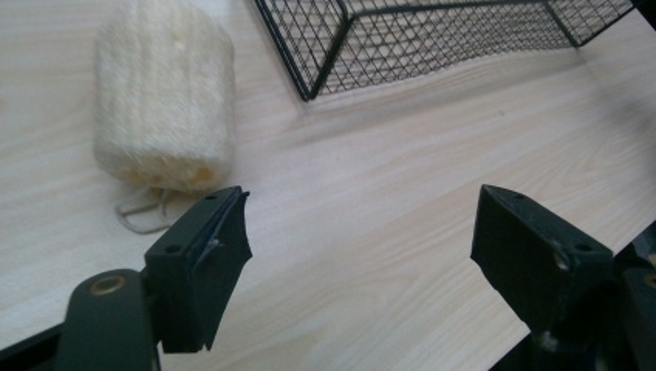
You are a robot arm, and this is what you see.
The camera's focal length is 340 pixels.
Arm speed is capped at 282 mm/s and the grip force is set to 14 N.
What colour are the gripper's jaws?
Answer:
Black.
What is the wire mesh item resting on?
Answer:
A light wood-grain surface.
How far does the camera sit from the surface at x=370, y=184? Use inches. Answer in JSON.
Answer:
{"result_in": 9.0}
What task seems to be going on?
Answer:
Possibly picking up the loofah.
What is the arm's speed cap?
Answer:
The arm's speed is capped at 282 mm/s.
